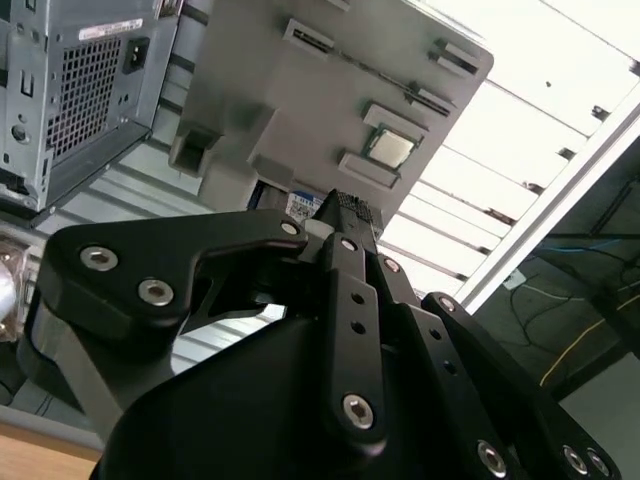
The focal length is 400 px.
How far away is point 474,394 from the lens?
8.3 cm

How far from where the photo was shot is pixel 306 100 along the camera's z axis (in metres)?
0.335

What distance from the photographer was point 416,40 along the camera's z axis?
0.308 meters

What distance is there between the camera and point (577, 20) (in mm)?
303

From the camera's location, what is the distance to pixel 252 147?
26.2cm

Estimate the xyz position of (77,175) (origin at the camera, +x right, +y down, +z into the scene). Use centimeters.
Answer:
(-15.8, -4.0, 25.7)

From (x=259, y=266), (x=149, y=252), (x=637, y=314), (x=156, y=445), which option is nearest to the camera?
(x=156, y=445)

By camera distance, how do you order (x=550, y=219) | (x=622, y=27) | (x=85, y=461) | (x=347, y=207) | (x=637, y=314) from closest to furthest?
1. (x=347, y=207)
2. (x=622, y=27)
3. (x=550, y=219)
4. (x=85, y=461)
5. (x=637, y=314)

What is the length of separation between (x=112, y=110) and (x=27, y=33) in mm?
132

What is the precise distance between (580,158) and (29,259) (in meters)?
0.586

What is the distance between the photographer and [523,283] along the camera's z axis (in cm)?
144.7

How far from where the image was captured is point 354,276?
0.367ft

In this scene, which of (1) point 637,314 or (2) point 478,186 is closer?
(2) point 478,186

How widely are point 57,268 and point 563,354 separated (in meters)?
1.960

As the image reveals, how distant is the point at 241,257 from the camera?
0.337ft

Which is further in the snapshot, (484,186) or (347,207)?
(484,186)

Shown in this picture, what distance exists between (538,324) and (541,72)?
1.497 meters

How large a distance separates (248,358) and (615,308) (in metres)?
1.679

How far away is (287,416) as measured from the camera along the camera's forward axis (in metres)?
0.069

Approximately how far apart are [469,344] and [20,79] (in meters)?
0.214

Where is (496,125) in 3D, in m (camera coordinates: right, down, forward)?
(0.157, -0.098, 0.348)

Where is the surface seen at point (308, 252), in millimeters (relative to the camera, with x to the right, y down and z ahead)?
(-3, 5, 122)

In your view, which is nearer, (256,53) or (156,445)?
(156,445)
